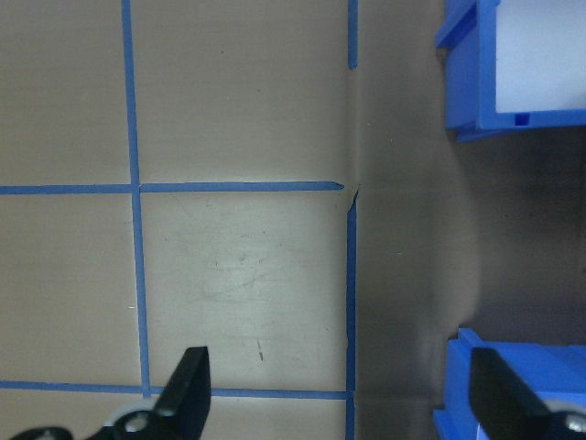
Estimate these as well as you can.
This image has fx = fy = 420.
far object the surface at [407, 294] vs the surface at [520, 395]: the surface at [407, 294]
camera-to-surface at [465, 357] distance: 0.431 meters
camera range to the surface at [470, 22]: 0.372 meters
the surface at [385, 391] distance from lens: 0.484 meters
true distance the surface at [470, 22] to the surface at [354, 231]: 0.227 meters
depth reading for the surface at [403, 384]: 0.482 meters
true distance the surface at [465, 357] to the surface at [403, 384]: 0.086 meters
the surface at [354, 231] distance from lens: 0.467 meters
